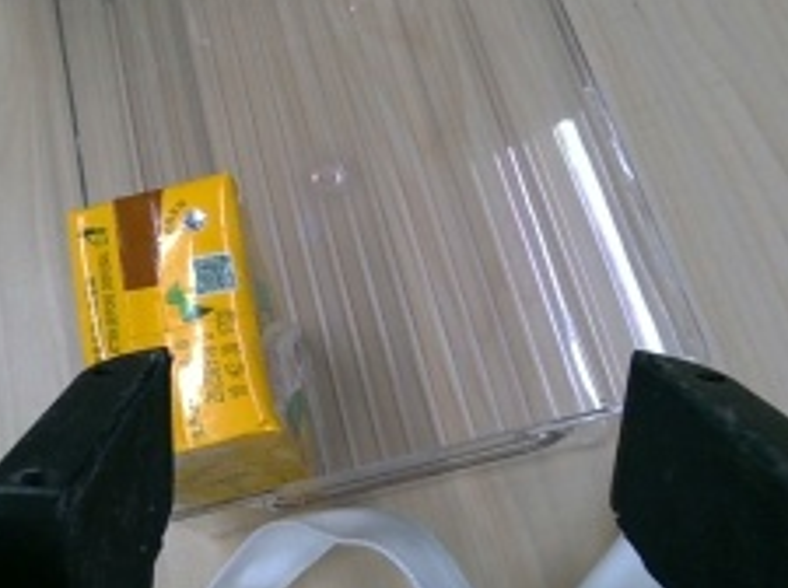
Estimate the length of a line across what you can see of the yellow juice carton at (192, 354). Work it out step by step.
Actual size ~ 7.8 cm
Edge pixels: (151, 190), (229, 499)
Size in pixels = sqrt((229 - 151)**2 + (499 - 190)**2) = 319 px
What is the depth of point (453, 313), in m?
0.284
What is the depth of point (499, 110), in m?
0.310
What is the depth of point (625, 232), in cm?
28.9
